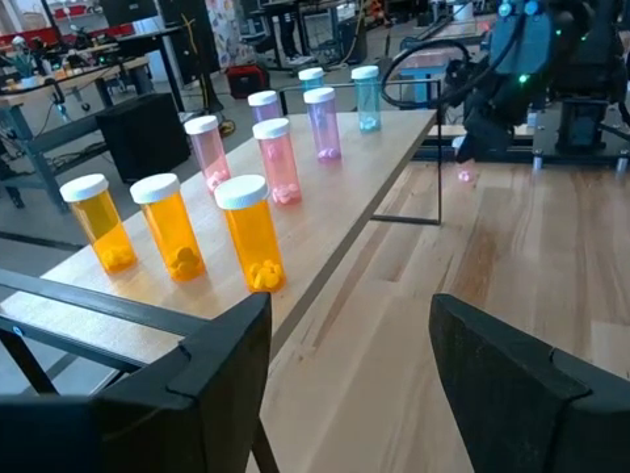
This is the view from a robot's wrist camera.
Compute the depth of the point at (19, 293) in camera coordinates.

~10.6in

How far is the point at (42, 217) from me, looking through this camera?

~116.8in

depth of the point at (282, 55)

~207.1in

Report the depth value at the point at (523, 36).

~17.9in

What's the depth of the point at (289, 49) in this frame?

~205.9in

If you measured from the camera, would the point at (471, 280) or the point at (442, 150) be closer?

the point at (471, 280)

